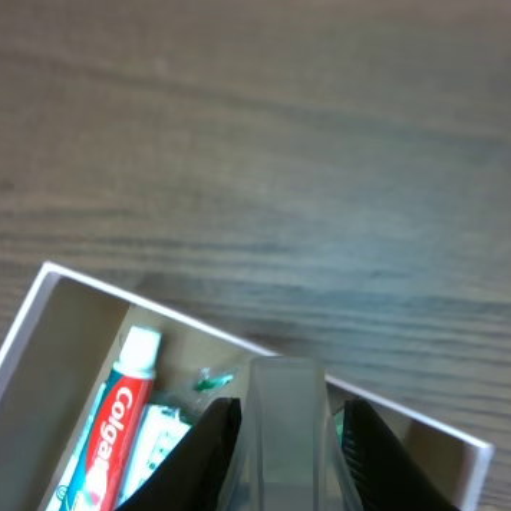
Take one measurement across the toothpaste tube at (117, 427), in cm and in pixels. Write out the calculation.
Physical size: about 2.0 cm
Endpoints: (94, 419), (134, 433)
Size in pixels = sqrt((134 - 94)^2 + (433 - 419)^2) = 42 px
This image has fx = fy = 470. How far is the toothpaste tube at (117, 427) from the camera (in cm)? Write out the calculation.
Distance = focal length * physical size / size in pixels = 470 * 2.0 / 42 = 22.4 cm
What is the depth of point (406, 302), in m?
0.281
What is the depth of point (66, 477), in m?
0.238
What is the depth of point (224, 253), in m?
0.290
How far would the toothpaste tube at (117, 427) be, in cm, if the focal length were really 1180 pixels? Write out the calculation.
Distance = focal length * physical size / size in pixels = 1180 * 2.0 / 42 = 56.2 cm
